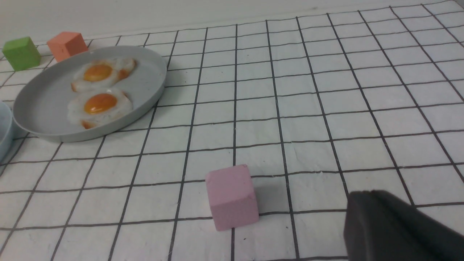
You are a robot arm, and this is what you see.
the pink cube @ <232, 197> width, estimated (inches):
1.4
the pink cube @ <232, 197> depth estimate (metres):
0.241
